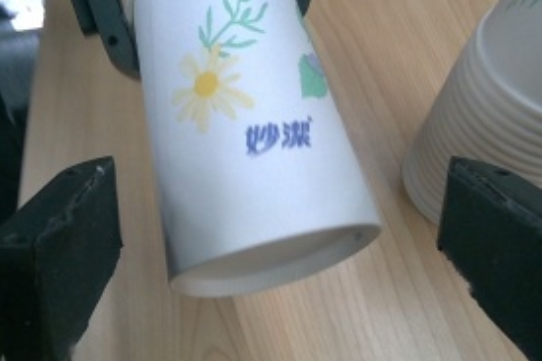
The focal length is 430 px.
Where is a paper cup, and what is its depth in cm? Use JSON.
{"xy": [269, 214], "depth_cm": 9.7}
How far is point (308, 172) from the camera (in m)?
0.101
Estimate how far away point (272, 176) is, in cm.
10.0
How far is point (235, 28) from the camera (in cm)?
11.4
